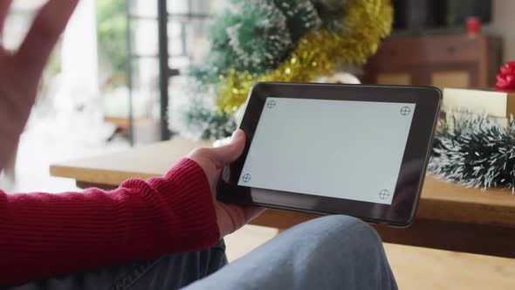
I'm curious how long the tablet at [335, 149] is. 8.1 inches
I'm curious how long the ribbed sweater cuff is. 3.4 inches
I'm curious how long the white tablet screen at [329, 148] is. 6.0 inches
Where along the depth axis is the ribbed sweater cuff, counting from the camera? 35.0 inches
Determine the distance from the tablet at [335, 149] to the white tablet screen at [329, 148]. 0.3 inches
